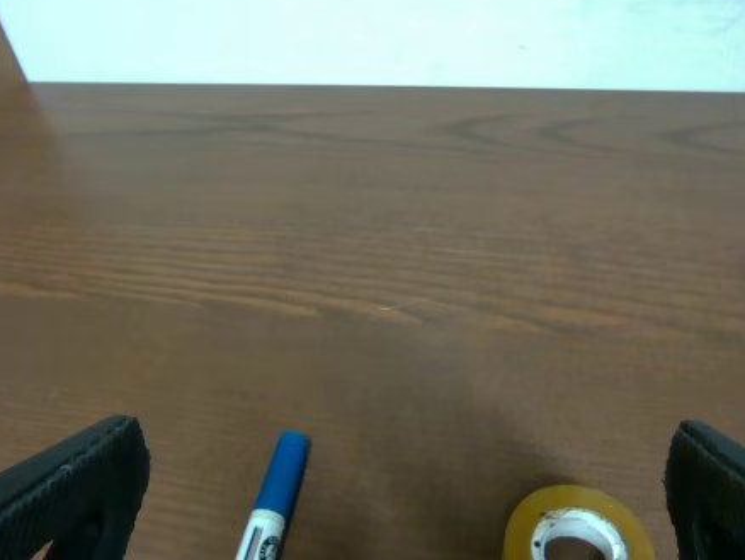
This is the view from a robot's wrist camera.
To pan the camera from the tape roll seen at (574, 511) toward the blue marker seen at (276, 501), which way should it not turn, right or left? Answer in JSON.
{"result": "right"}
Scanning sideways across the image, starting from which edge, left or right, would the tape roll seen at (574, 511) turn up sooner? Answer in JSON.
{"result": "right"}
